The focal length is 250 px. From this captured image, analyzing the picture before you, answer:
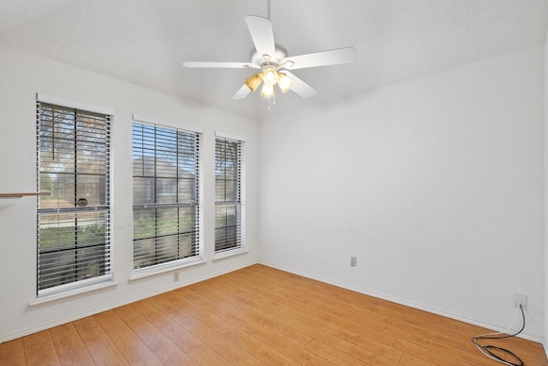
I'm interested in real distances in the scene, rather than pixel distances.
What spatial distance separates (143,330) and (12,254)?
4.36 ft

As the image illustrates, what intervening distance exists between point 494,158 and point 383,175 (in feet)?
3.38

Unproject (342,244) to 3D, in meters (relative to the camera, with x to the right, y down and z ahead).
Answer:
(0.95, 0.87, 3.45)

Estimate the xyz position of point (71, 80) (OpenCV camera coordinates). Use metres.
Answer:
(-2.05, -1.03, 2.49)

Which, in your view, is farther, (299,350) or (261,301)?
(261,301)

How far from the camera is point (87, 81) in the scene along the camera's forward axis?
2.60m

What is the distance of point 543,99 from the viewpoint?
2224 mm

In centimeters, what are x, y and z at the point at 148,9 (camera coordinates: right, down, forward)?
(-104, -142, 206)

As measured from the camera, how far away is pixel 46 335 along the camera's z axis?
85.3 inches

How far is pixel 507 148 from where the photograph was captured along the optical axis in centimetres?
238

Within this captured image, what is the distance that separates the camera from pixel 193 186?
3629 mm

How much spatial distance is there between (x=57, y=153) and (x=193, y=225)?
179cm

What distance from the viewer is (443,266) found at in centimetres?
266

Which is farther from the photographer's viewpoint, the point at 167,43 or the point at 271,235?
the point at 271,235

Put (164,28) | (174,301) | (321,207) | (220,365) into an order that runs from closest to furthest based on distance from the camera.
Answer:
(220,365), (164,28), (174,301), (321,207)

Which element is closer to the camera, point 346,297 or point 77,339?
point 77,339

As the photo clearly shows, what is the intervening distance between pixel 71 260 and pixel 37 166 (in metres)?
1.00

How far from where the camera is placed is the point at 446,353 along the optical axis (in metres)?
2.02

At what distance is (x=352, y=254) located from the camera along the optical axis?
3.34 meters

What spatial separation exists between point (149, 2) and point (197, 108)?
64.4 inches

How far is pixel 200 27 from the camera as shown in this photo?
2.27m

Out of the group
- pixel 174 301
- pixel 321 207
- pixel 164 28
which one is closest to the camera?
pixel 164 28

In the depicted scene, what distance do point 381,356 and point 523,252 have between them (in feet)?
5.34
